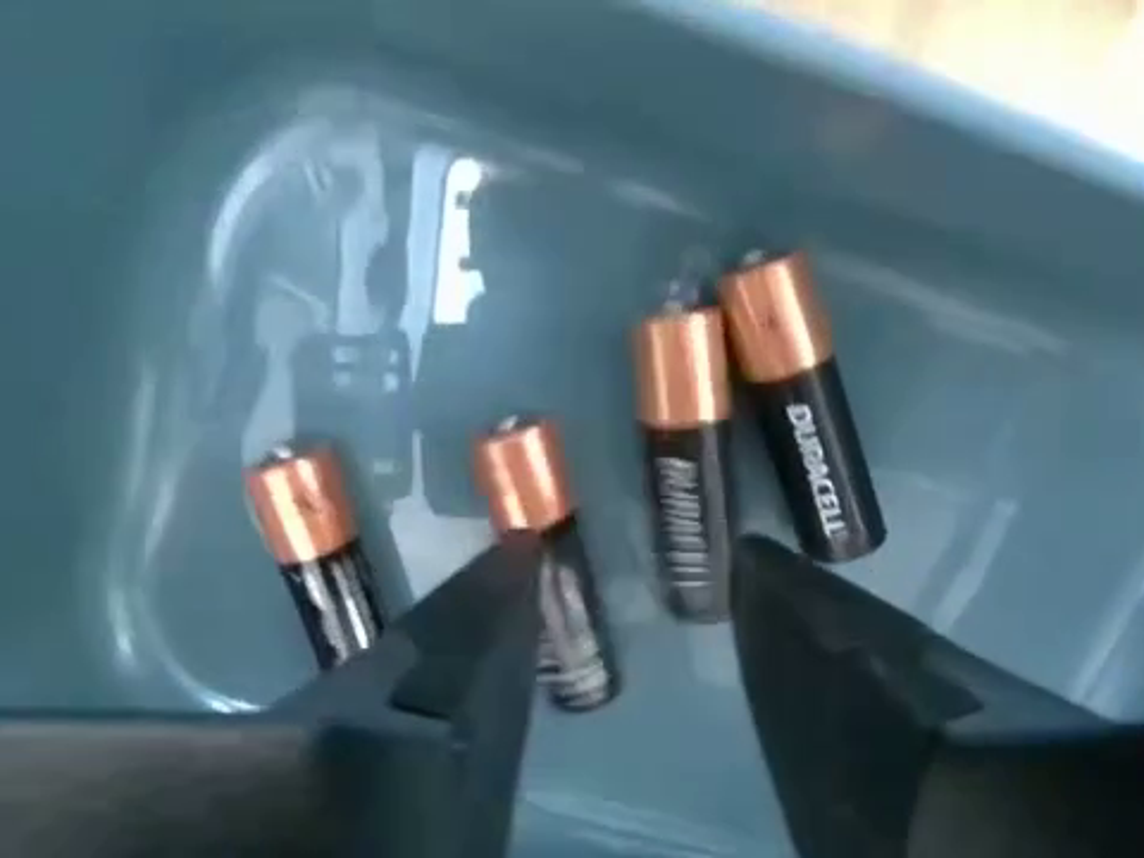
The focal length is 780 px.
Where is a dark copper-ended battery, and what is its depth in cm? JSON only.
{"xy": [678, 337], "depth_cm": 10.8}
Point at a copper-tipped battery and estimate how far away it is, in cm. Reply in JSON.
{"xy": [780, 320], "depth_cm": 10.8}
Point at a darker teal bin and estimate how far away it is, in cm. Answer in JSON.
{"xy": [148, 194], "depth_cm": 10.3}
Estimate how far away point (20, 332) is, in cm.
9.3
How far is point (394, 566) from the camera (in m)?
0.127
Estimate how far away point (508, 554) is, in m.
0.095
